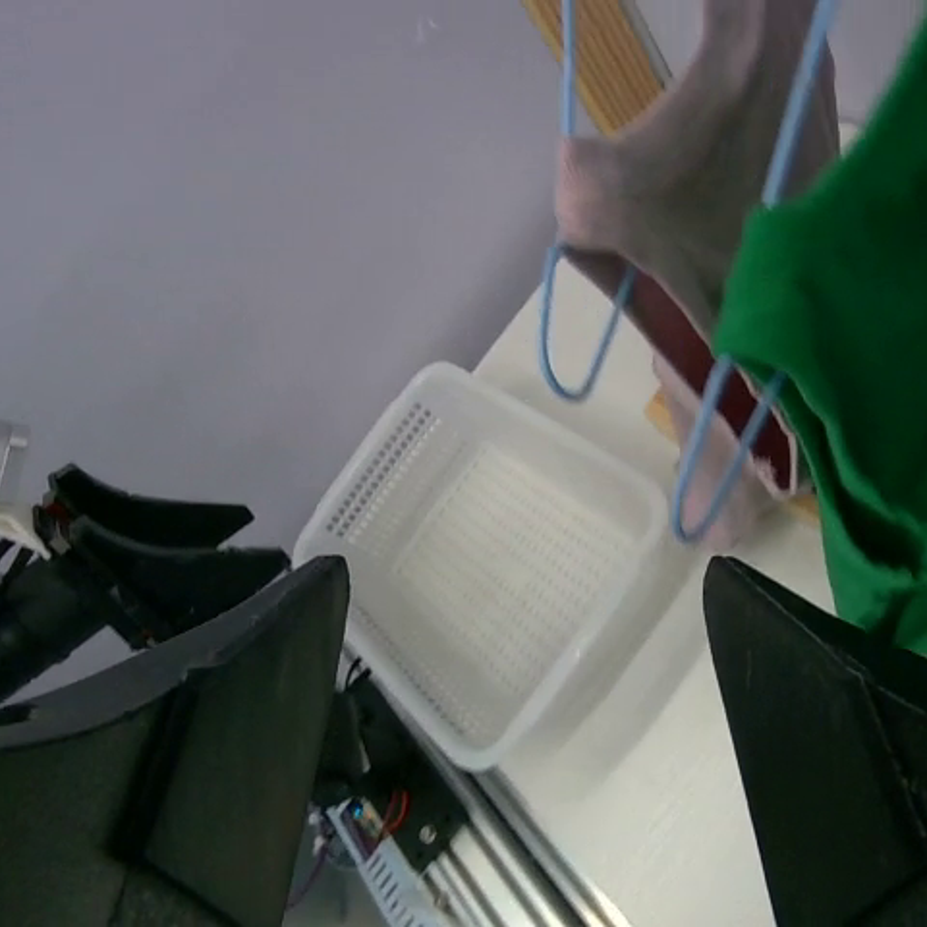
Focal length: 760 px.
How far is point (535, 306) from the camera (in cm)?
89.5
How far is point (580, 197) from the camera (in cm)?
27.5
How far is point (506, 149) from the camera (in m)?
0.837
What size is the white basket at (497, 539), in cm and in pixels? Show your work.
Real size ≈ 26.6 cm
Edge pixels: (383, 684), (565, 430)
Size in the image = sqrt((565 - 383)^2 + (684 - 430)^2) = 312 px
